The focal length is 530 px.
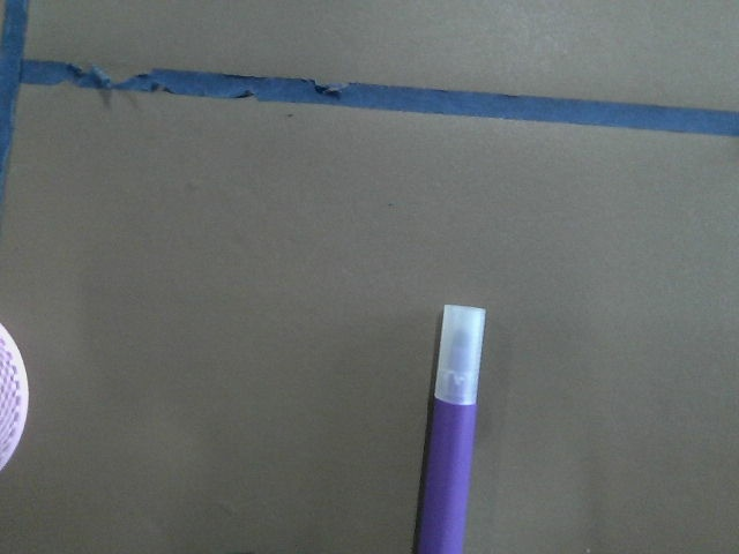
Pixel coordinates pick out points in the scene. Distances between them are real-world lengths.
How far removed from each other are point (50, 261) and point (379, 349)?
13.5 cm

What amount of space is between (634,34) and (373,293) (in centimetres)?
14.9

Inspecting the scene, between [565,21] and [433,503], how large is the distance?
19.5 centimetres

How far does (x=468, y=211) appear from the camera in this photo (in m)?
0.21

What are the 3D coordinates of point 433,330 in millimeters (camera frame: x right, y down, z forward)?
(24, 22, 208)

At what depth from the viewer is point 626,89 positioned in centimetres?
21.4

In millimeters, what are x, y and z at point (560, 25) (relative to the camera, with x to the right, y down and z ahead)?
(77, -101, 216)

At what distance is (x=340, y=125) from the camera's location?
214mm

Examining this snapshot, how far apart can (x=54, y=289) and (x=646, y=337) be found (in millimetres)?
233

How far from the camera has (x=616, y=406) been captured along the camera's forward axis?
0.20 meters

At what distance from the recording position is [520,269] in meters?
0.21

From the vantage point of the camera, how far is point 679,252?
0.21 meters

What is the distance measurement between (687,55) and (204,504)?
261 millimetres

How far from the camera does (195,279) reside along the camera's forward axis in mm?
210

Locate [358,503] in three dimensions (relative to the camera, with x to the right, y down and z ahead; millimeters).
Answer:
(-5, 87, 204)

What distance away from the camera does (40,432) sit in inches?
8.16

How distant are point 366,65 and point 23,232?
15.3cm

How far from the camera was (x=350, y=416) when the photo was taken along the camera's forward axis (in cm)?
20.6
